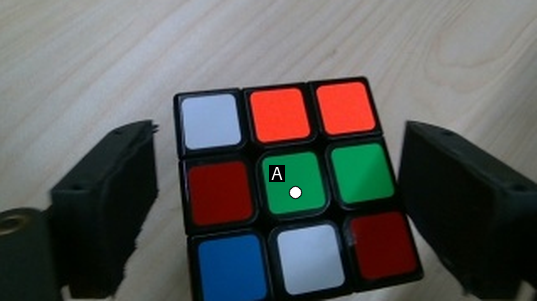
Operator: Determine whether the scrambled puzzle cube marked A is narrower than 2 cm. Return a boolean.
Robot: False
